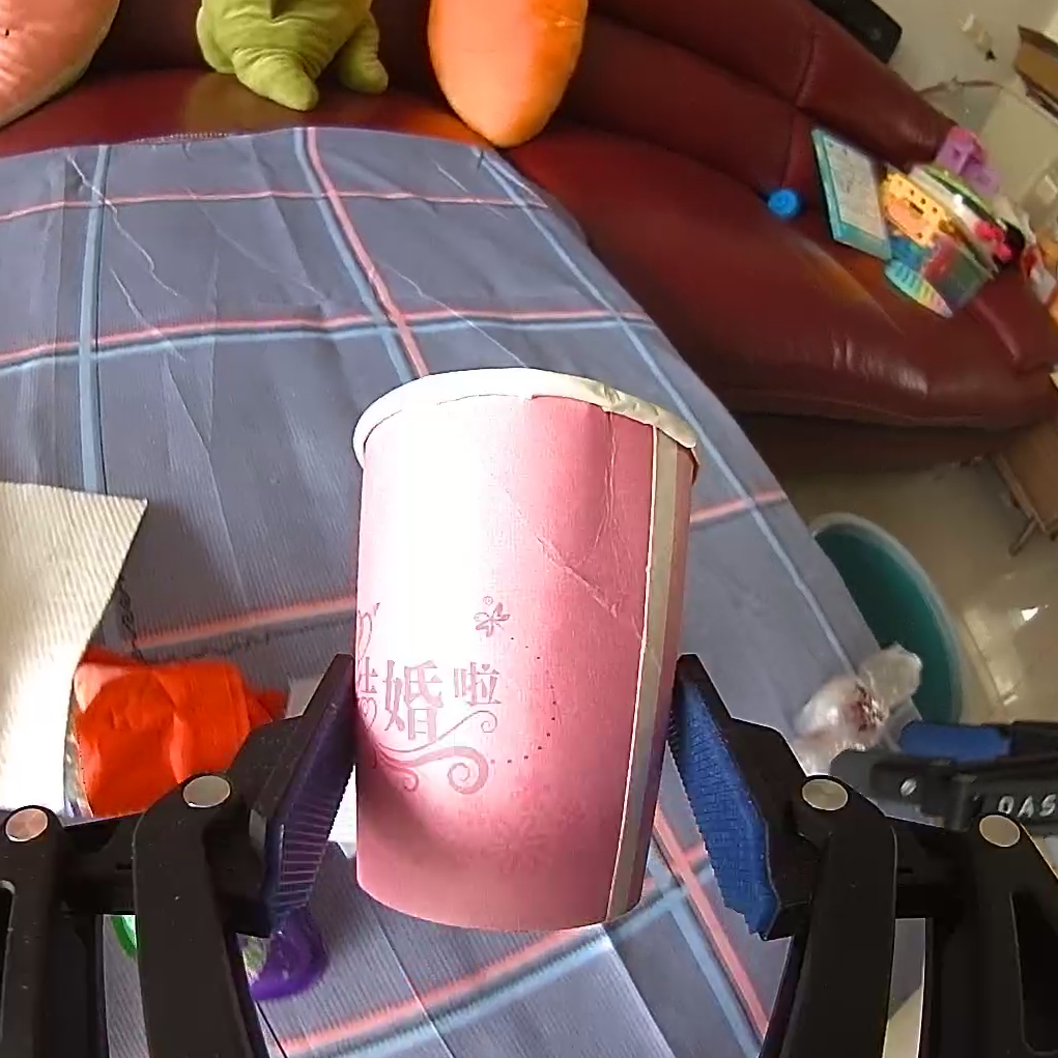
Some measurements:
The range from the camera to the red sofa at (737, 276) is 75 centimeters.
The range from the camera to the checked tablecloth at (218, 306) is 31 centimeters.
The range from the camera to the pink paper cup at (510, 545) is 9 centimeters.
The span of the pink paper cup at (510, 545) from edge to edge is 5 centimeters.
